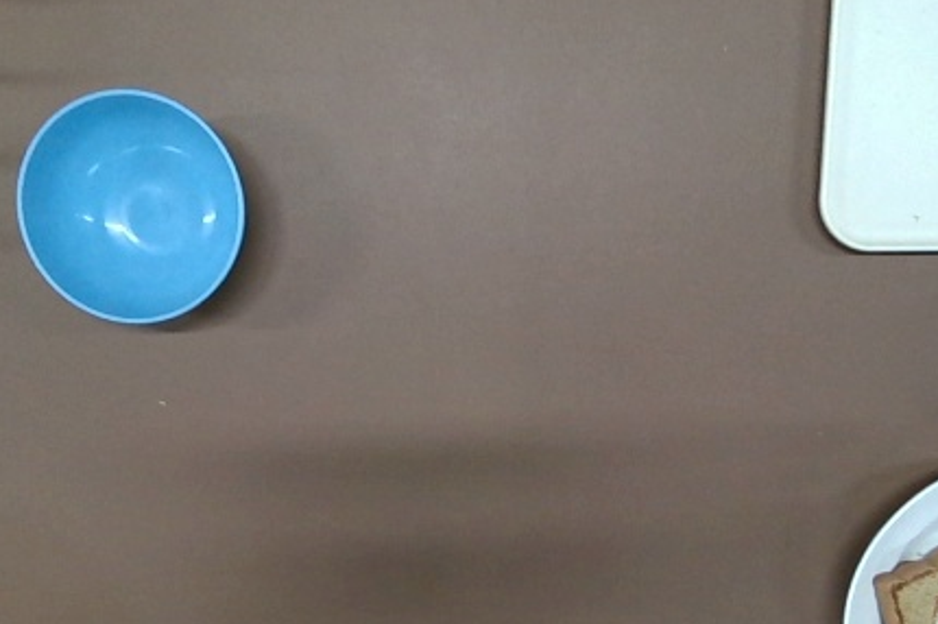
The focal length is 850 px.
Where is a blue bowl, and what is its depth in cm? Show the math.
Position in the image: (127, 184)
Edges: (130, 90), (130, 321)
Span in pixels = 321 - 90 = 231 px
Physical span ≈ 13.6 cm
Depth = focal length · physical span / span in pixels = 850 · 13.6 / 231 = 50.0 cm
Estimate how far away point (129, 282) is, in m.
0.537
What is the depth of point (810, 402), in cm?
56.4
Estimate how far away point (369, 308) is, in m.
0.557
